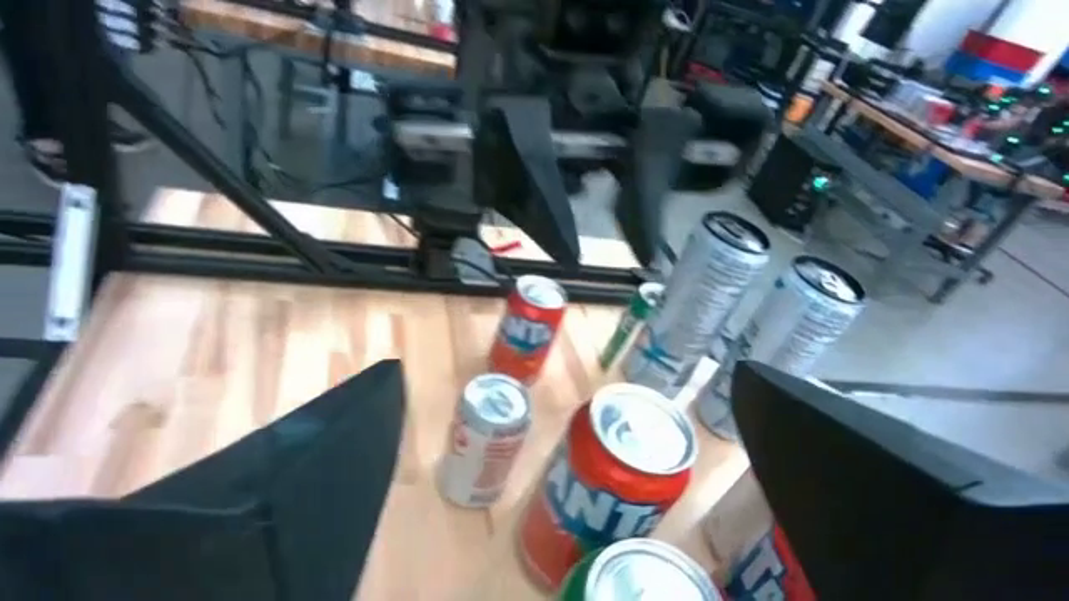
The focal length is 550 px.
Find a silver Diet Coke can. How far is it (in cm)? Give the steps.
Location: (491, 419)
Edge pixels: (451, 430), (518, 452)
Size in the image = √((518 - 451)² + (452 - 430)²) = 71 px
Physical size ≈ 5.8 cm
Distance from the camera = focal length · physical size / size in the image = 550 · 5.8 / 71 = 44.9 cm
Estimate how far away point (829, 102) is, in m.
3.472
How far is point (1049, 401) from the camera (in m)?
2.575
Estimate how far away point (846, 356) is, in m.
2.382
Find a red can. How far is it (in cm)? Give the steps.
Location: (618, 473)
Edge pixels: (549, 465), (658, 520)
Size in the image = √((658 - 549)² + (520 - 465)²) = 122 px
Physical size ≈ 6.0 cm
Distance from the camera = focal length · physical size / size in the image = 550 · 6.0 / 122 = 27.0 cm
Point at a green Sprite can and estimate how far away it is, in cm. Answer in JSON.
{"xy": [640, 570], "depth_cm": 20.3}
